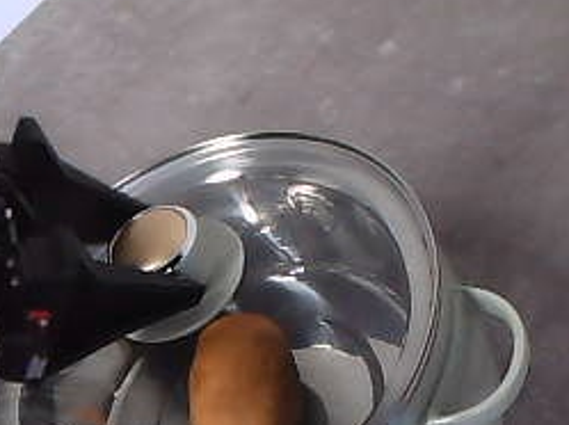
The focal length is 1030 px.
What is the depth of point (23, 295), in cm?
40.5
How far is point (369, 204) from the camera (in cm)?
51.6
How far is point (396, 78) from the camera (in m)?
0.783
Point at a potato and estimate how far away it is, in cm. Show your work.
Location: (245, 385)
Edges: (190, 398), (300, 398)
Apparent size = 300 − 190 = 110 px
Real size ≈ 5.3 cm
Distance from the camera = focal length × real size / apparent size = 1030 × 5.3 / 110 = 49.6 cm
